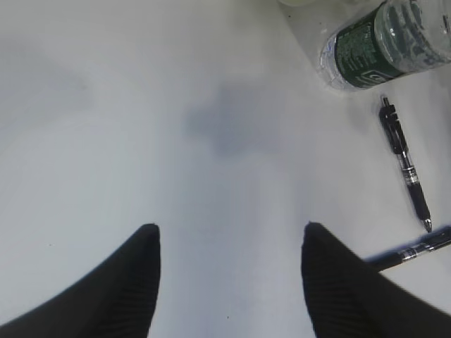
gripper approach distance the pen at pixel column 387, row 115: 23.6 cm.
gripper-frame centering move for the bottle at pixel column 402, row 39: Right by 11.6 cm, then up by 6.3 cm.
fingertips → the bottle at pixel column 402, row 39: 19.9 cm.
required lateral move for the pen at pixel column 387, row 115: Right.
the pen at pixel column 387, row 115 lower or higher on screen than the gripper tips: Higher.
